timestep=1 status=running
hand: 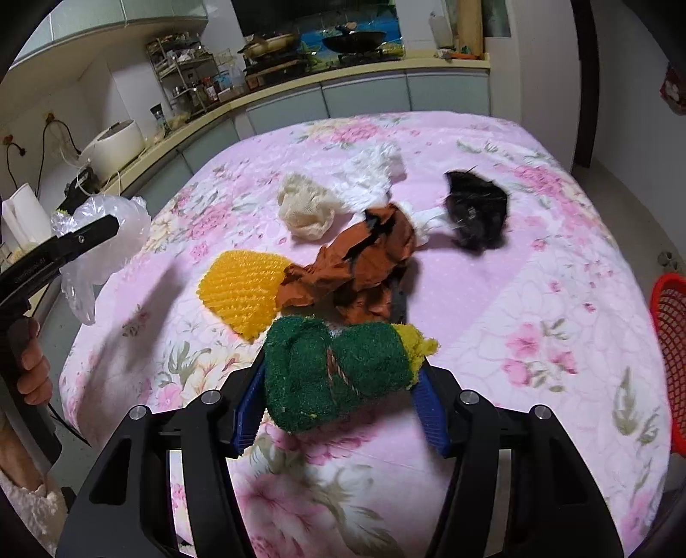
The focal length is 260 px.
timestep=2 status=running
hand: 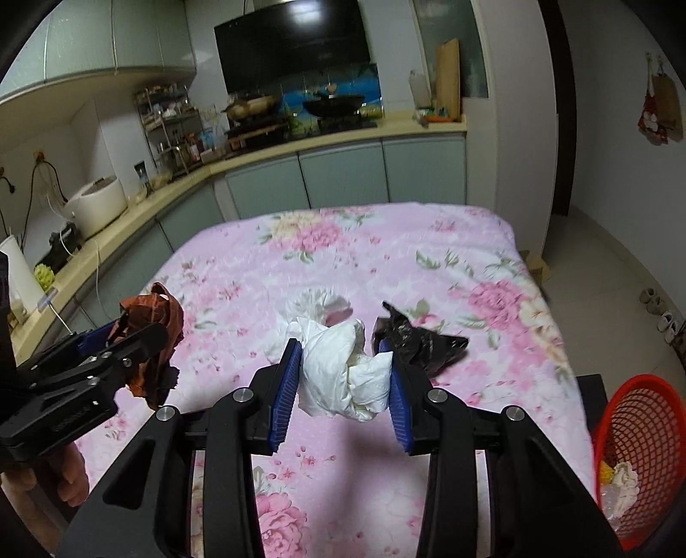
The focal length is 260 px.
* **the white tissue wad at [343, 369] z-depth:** 10.4 cm.
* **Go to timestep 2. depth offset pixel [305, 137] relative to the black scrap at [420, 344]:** 86.6 cm.
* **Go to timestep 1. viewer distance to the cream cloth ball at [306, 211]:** 20.9 cm.
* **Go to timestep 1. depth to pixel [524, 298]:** 14.2 cm.
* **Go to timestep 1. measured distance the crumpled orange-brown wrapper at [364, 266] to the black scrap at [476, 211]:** 9.3 cm.
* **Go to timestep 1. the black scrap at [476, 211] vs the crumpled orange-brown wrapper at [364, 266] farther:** The black scrap.
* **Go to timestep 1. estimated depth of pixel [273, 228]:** 25.9 cm.
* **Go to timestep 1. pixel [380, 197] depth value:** 22.4 cm.
